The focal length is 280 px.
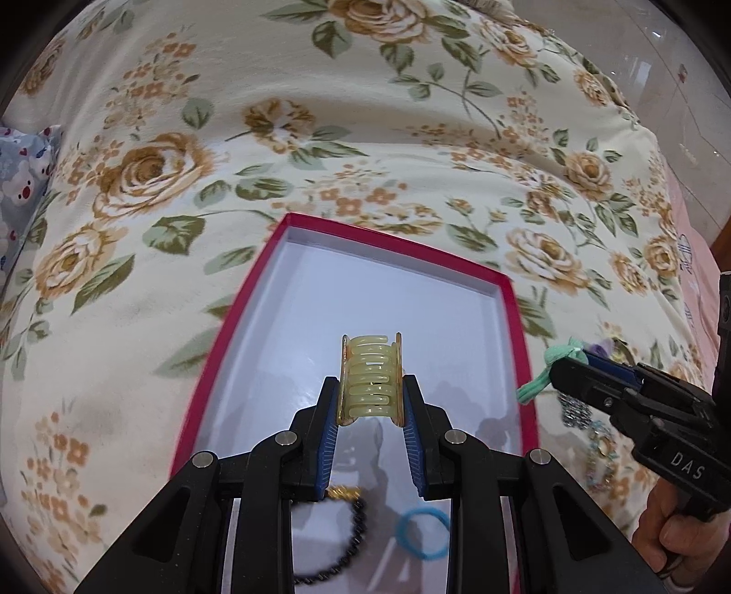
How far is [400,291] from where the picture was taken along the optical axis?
0.239 metres

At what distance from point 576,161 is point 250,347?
0.727m

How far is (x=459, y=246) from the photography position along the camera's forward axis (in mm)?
293

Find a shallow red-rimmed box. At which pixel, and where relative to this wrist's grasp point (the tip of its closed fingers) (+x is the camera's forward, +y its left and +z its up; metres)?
(516, 320), offset (0.090, -0.126, 0.029)

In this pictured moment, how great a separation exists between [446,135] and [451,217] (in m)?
0.202

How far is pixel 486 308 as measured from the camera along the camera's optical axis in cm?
25.3

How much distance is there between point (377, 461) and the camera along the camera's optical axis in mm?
158

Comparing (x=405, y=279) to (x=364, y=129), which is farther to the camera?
(x=364, y=129)

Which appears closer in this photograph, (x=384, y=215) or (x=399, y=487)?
(x=399, y=487)

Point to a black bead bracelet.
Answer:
(357, 526)

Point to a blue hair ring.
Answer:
(423, 533)

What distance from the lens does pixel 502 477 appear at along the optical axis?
2.51 inches

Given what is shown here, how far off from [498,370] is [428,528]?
138 millimetres

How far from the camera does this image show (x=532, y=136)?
0.418 m

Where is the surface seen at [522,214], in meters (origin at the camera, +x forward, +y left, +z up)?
(0.368, -0.232, 0.151)

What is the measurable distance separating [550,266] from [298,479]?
1.209 ft

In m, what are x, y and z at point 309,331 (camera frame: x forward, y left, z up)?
(0.198, 0.044, -0.013)

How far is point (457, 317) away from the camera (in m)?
0.238

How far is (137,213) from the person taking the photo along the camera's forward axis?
239 millimetres

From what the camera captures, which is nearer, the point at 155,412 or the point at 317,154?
the point at 155,412
